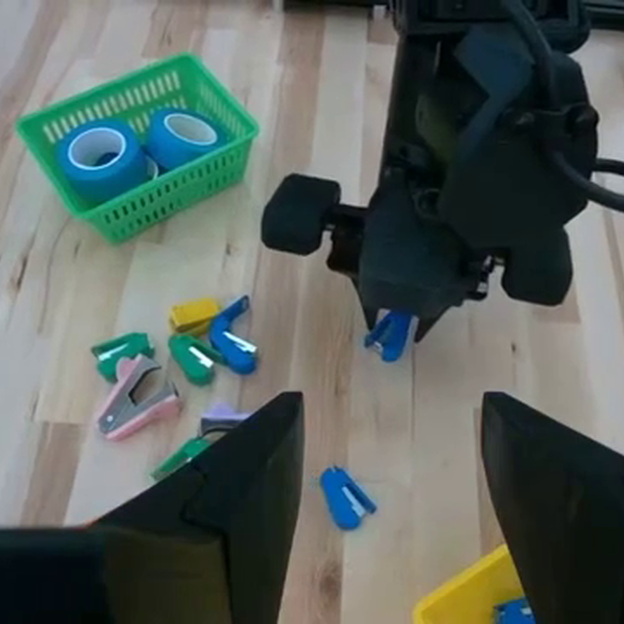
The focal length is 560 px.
Sliding the camera sideways to get the pink staple remover out of the shot quickest, which way should it move, left or right?

right

Should someone behind the camera, looking the same way, grab the yellow bin at x=482, y=588 with their right or left hand if they want to reach across their body?

left

Which way should the pink staple remover slide to get closer to the centre of the photo, left or right?

right

For someone behind the camera facing the same way, is the yellow bin at x=482, y=588 on their left-hand side?

no

